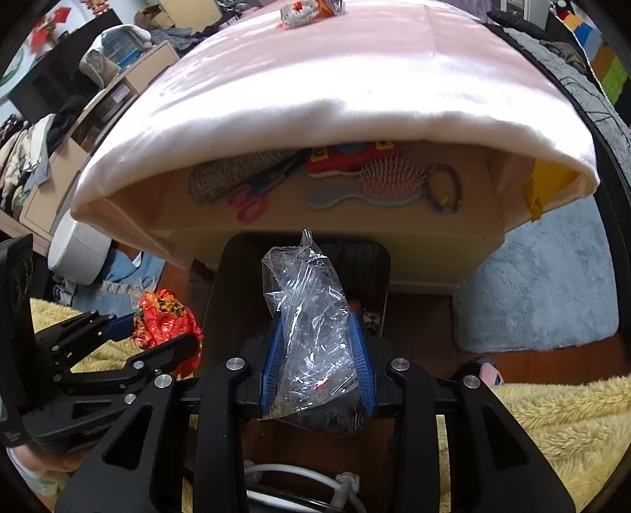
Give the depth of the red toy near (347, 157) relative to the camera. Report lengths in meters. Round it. Close to 0.25 meters.
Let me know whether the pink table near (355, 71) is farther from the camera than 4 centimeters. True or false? True
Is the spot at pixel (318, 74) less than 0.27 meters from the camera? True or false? True
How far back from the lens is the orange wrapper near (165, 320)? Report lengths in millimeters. Close to 145 millimeters.
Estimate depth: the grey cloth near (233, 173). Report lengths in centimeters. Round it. 27 centimeters.
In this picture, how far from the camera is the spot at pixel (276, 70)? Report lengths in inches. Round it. Approximately 5 inches.
